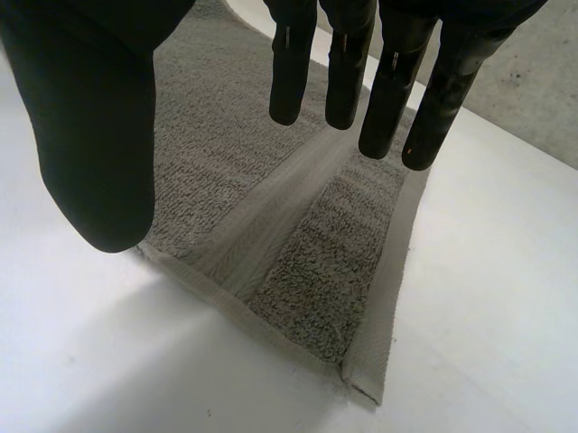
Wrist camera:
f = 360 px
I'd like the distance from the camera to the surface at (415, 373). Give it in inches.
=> Roughly 6.8 in from the viewpoint.
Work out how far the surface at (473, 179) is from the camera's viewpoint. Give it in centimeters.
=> 36.0 cm or so.
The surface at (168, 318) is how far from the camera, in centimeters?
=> Depth: 15.6 cm.
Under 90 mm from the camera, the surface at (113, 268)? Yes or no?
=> no
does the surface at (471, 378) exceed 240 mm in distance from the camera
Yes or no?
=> no
